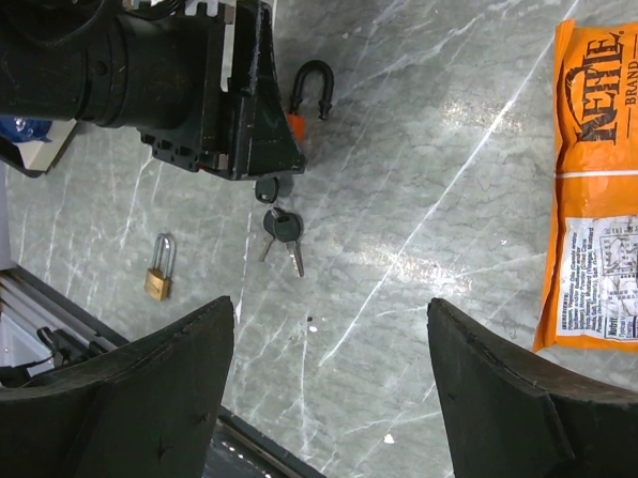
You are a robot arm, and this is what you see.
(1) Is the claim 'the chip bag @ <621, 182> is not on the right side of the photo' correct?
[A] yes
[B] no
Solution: B
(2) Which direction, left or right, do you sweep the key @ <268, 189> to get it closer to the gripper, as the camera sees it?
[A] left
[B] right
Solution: B
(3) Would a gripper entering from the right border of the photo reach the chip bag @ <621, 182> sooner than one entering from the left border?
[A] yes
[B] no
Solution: A
